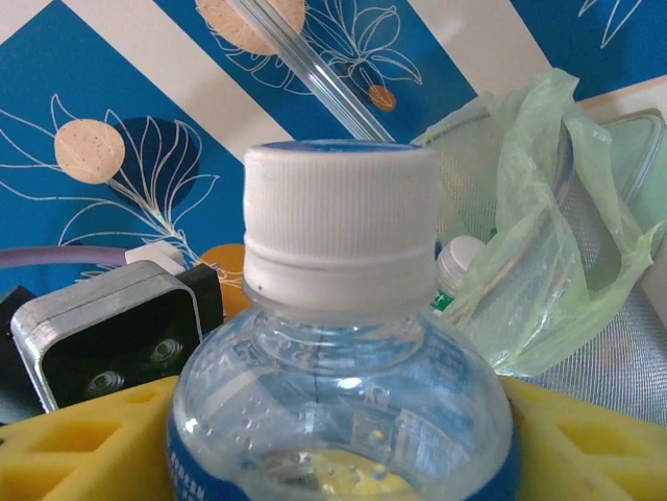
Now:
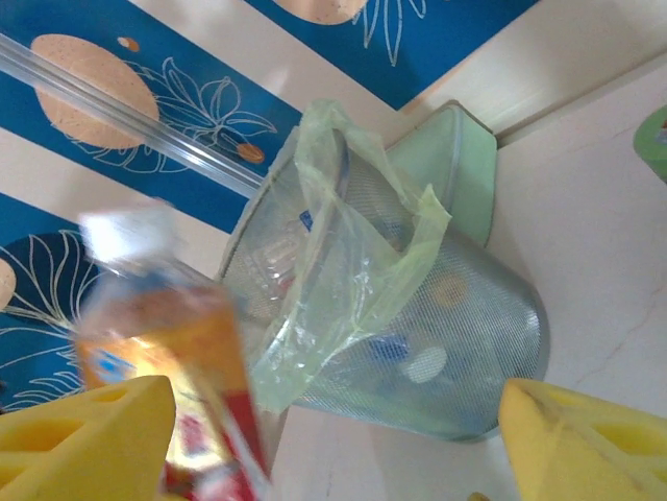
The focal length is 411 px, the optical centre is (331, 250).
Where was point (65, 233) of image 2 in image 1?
[179, 124]
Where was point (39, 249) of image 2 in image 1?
[152, 133]
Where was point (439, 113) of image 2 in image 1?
[630, 120]
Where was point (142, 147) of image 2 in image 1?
[274, 57]
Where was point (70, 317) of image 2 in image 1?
[162, 209]
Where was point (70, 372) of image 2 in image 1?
hidden
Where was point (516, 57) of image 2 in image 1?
out of view
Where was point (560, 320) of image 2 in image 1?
out of view
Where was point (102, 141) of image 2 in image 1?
[239, 40]
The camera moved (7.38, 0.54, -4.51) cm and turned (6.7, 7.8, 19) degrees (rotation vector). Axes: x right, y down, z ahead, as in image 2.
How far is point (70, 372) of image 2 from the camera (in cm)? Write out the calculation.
Match in image 1: hidden, so can't triangulate
Depth by eye ≈ 68.0 cm
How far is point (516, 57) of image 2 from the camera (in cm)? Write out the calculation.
Match in image 1: out of view, so can't triangulate
Depth by eye ≈ 51.1 cm
